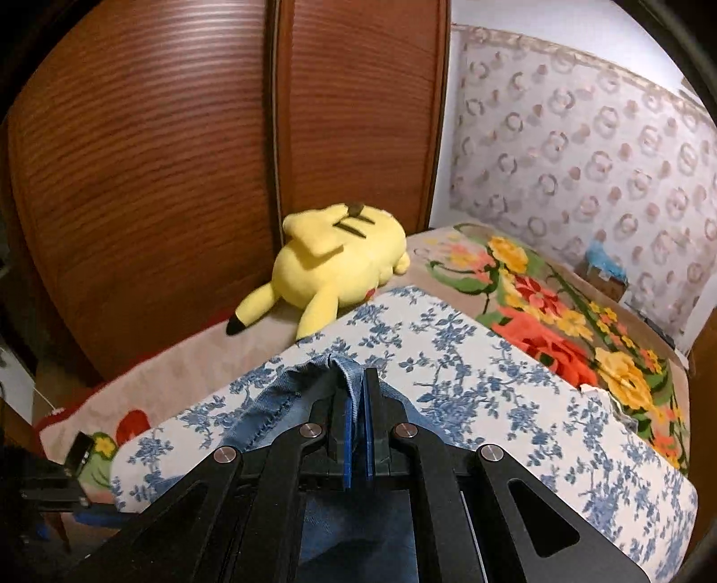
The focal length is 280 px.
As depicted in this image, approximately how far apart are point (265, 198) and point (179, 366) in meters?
0.477

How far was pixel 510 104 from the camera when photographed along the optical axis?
4.042 ft

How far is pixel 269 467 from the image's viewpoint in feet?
0.203

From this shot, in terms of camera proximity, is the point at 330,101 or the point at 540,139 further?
the point at 540,139

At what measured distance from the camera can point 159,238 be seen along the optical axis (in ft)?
1.665

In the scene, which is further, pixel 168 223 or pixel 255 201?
pixel 255 201

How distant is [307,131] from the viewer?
604 millimetres

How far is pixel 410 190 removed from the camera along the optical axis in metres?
1.017

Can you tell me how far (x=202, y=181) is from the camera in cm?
51.8

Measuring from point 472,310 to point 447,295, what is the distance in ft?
0.285

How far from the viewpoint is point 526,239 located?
64.37 inches

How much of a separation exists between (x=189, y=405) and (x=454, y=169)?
2131mm

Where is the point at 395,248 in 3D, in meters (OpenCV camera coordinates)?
(0.104, -0.156, 0.716)

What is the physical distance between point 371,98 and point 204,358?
864mm

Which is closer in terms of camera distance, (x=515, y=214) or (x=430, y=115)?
(x=430, y=115)

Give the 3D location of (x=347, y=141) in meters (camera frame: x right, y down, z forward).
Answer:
(-0.027, -0.485, 0.703)

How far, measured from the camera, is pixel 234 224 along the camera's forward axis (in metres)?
0.638

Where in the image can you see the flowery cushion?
[471, 359]
